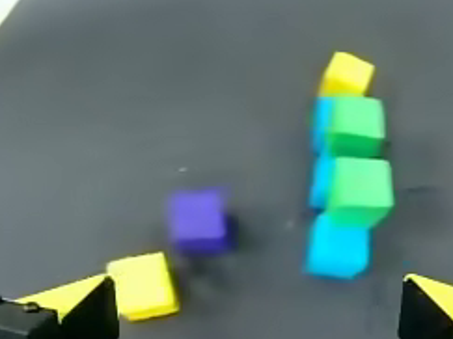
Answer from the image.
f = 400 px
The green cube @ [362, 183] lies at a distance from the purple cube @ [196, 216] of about 4 in.
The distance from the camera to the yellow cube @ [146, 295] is 8 in.
